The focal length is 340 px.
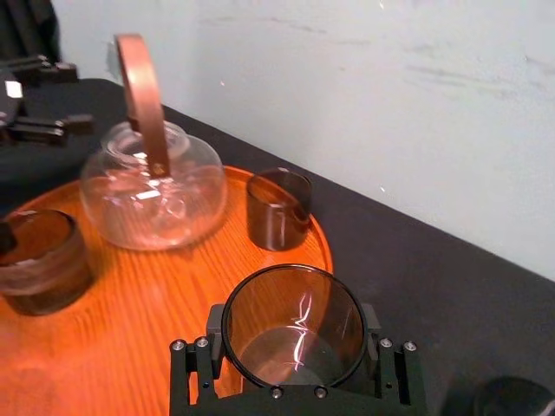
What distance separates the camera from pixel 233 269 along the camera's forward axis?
0.326m

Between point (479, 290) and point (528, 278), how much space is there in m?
0.061

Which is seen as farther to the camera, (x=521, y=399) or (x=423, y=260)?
(x=423, y=260)

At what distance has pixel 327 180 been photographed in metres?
0.472

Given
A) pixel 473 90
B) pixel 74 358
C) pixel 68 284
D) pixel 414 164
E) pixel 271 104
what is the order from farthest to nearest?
pixel 271 104 > pixel 414 164 > pixel 473 90 > pixel 68 284 > pixel 74 358

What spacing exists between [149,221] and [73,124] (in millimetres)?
115

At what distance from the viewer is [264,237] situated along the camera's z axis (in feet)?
1.123

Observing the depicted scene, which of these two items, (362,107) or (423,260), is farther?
(362,107)

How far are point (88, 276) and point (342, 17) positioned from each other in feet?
1.214

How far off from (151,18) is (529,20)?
0.568 metres

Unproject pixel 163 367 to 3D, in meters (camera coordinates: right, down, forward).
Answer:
(-0.084, 0.112, 0.246)

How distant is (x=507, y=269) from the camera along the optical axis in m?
0.347

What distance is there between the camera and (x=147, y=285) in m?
0.306

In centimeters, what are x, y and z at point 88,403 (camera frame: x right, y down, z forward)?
(-12.6, 12.6, 22.4)

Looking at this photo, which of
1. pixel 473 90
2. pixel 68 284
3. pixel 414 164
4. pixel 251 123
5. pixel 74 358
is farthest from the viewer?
pixel 251 123

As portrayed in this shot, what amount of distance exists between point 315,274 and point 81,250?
204mm

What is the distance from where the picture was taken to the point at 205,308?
29.0 centimetres

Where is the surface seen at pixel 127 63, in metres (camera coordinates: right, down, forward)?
(-0.113, -0.112, 0.253)

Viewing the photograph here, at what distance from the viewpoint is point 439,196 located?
389 millimetres

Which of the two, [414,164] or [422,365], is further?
[414,164]

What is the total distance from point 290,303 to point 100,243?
0.243 meters

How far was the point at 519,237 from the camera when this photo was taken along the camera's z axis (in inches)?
13.85

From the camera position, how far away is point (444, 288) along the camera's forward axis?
322mm
